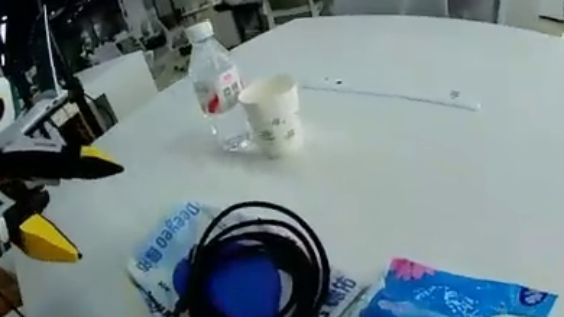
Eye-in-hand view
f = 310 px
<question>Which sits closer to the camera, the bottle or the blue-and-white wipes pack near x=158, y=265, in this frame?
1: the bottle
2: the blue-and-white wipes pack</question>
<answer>2</answer>
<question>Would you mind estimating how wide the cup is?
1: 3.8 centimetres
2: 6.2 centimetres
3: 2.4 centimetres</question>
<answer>2</answer>
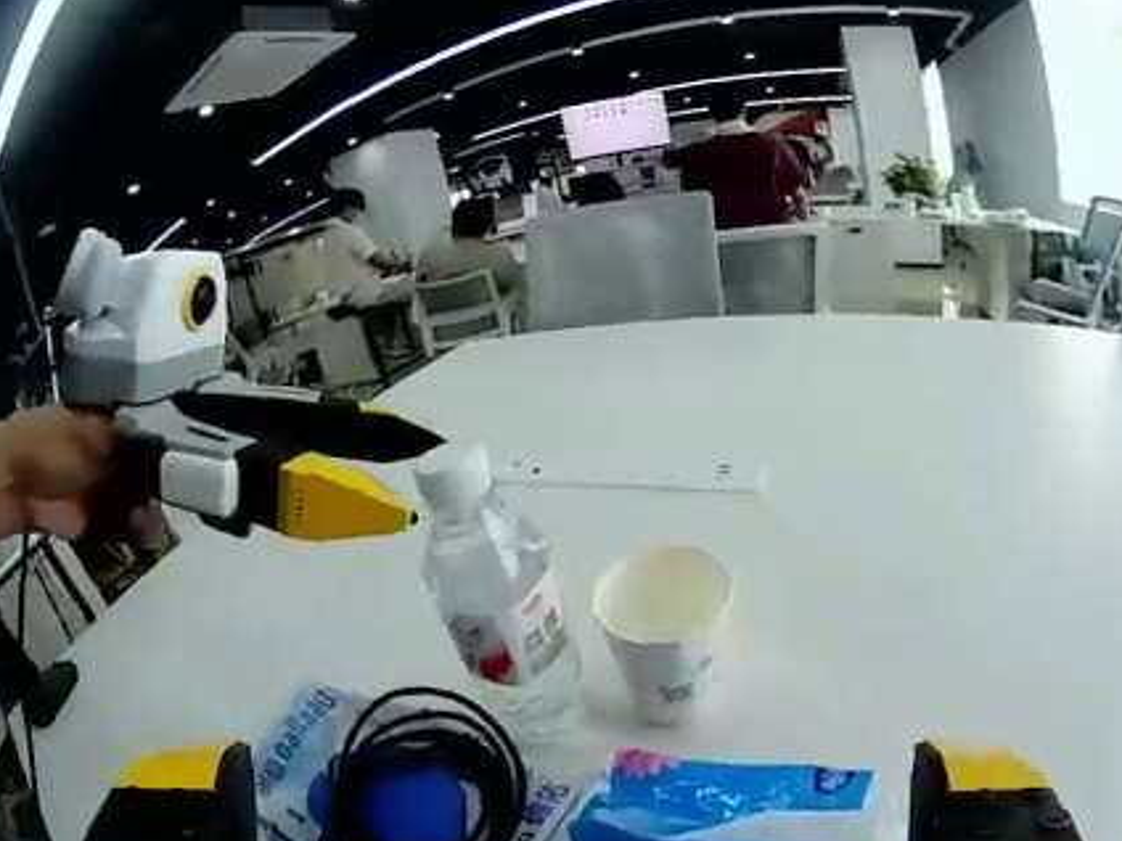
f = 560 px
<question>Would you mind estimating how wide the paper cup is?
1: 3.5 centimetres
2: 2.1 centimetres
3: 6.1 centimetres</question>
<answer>3</answer>
